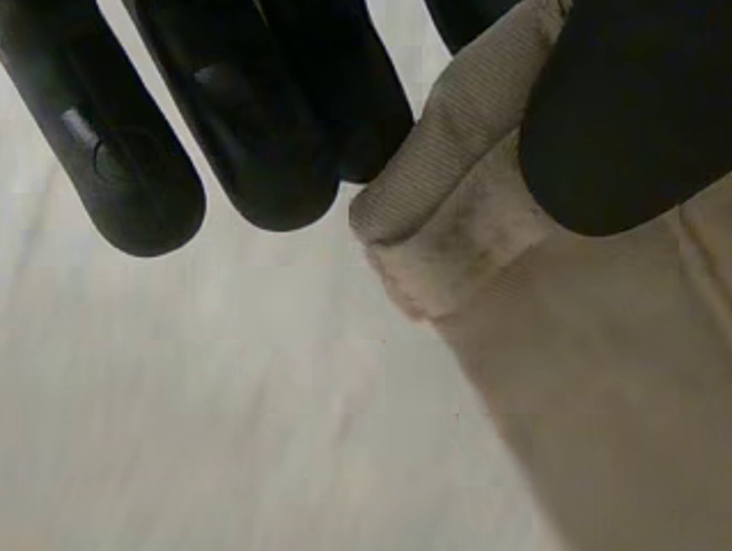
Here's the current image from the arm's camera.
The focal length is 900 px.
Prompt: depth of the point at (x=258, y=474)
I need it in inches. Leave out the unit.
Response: 23.8

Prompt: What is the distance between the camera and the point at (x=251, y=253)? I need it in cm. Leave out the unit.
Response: 65.4

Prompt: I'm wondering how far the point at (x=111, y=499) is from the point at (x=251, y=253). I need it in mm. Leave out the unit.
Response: 192

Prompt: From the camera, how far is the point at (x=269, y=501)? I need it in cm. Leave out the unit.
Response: 59.8

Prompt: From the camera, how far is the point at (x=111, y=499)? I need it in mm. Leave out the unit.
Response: 612

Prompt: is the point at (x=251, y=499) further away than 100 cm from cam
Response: Nope

